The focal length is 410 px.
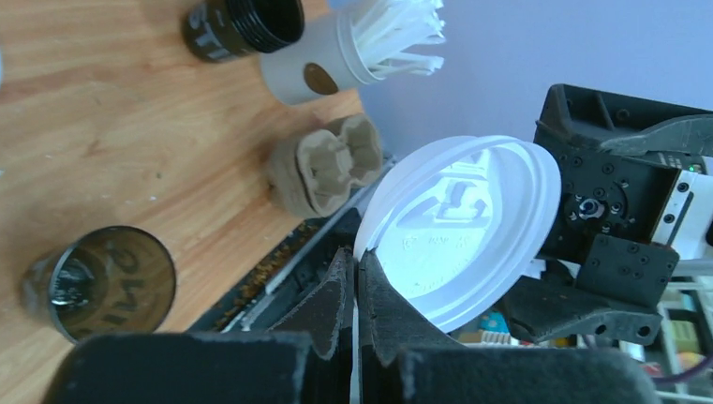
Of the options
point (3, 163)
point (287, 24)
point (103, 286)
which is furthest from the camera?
point (287, 24)

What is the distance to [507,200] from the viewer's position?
16.6 cm

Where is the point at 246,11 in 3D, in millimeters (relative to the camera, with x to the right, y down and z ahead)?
(-107, -186, 397)

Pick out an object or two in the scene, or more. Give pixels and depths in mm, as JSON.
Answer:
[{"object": "white lid", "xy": [462, 231], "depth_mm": 168}]

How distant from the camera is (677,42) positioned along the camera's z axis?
586mm

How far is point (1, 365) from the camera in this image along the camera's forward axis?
301 millimetres

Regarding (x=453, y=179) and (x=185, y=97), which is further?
(x=185, y=97)

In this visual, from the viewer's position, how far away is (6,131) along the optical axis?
0.319 metres

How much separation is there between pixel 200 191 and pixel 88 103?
0.455 ft

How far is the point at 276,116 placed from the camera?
23.17 inches

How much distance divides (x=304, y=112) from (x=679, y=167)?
50.6 cm

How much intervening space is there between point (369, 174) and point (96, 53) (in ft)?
1.239

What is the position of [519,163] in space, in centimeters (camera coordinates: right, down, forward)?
(6.3, -1.5, 15.5)

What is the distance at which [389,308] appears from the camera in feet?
0.288

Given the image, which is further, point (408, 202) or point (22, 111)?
point (22, 111)

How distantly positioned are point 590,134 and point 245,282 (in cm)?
44.8

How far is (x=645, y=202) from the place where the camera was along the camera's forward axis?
0.806ft

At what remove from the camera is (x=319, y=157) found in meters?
0.564
